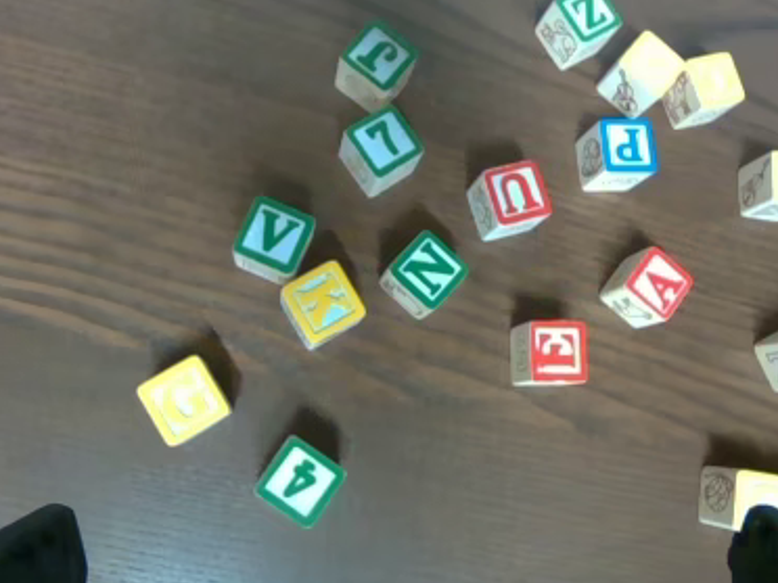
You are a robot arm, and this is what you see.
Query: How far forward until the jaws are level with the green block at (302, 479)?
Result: 16.5 centimetres
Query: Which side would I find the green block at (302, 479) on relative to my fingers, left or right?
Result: Left
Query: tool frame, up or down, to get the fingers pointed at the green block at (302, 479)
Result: Down
